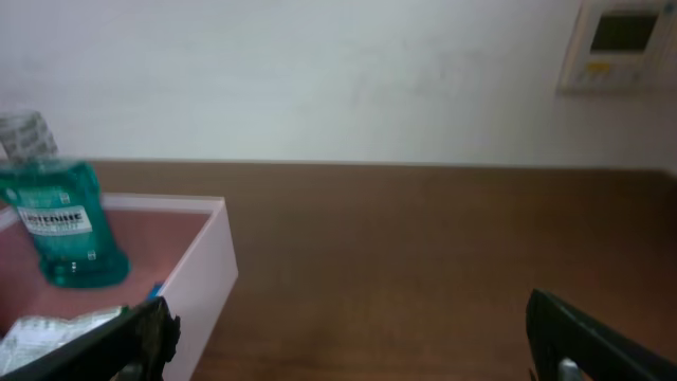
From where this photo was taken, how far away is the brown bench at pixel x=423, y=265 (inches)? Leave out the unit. 15.0
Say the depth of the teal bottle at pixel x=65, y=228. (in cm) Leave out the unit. 30.5
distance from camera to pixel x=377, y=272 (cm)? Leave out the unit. 37.1
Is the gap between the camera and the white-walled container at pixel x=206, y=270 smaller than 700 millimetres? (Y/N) Y
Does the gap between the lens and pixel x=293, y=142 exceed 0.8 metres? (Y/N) N
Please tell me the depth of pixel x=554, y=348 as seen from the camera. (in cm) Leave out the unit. 8.0
